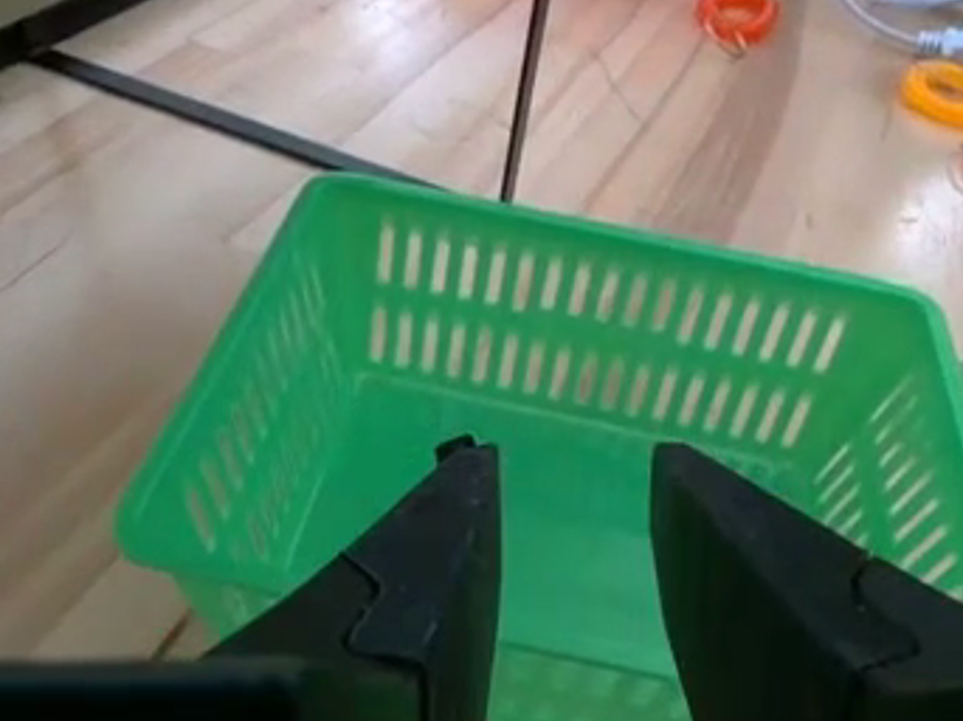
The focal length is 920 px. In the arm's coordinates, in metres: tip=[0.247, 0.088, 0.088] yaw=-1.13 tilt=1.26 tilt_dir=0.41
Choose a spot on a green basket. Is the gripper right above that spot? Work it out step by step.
Green basket: pixel (547, 381)
Spot straight below the gripper: below the image
Error right in the image: about 0.010 m
Error up in the image: about 0.111 m
Image right, in the arm's axes = (cos(yaw), sin(yaw)) = (cos(-1.13), sin(-1.13)) = (0.427, -0.904)
Image up, in the arm's axes = (-sin(yaw), cos(yaw)) = (0.904, 0.427)
Move = error right * image right + error up * image up = 0.010 * (0.427, -0.904) + 0.111 * (0.904, 0.427) = (0.105, 0.038) m
Goal = tip + move = (0.247, 0.088) + (0.105, 0.038) = (0.352, 0.126) m
Distance to move = sqrt(0.105^2 + 0.038^2) = 0.112 m
Lined up (within 0.02 m)? 0.112 >= 0.02, so no
